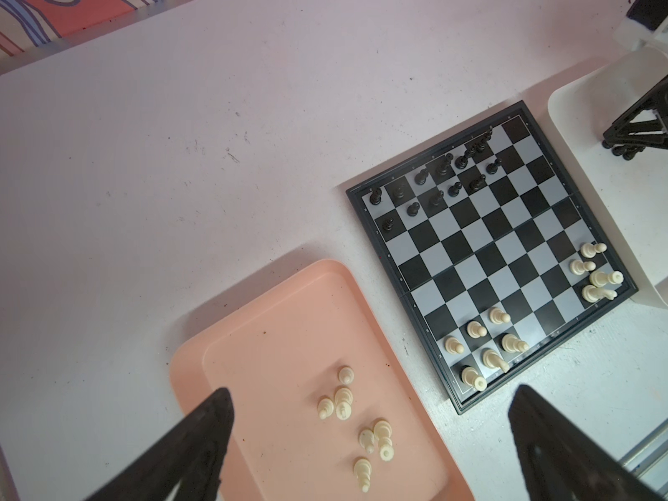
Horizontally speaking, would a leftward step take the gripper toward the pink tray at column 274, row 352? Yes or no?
Yes
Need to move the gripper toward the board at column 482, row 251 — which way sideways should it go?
Right
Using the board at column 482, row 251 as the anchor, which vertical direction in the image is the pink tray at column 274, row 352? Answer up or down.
Down
